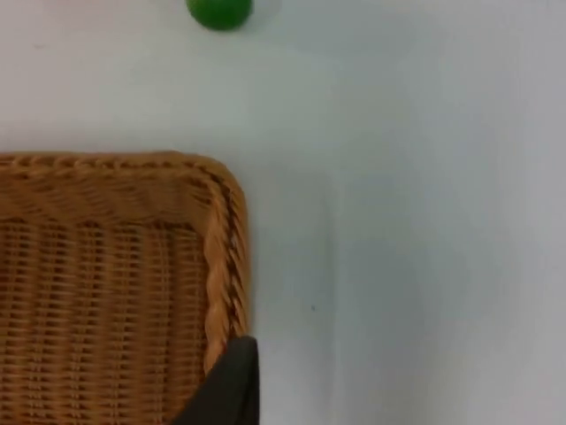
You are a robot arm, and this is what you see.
- Let me check the distance from the point at (353, 317) to the bench at (398, 221). No need to be exact. Write numbers in words.
- Seventy millimetres
- Estimate the real-world distance between the basket at (217, 266) and the point at (105, 273). No need to be exact. Write numbers in words.
- Eighty-six millimetres
- What's the distance to the basket at (217, 266) from the camera position? No need to be exact. Write numbers in words.
- Three hundred eight millimetres
- Find the depth of the bench at (398, 221). No need to be exact. Write numbers in words.
- Three hundred fifty-six millimetres
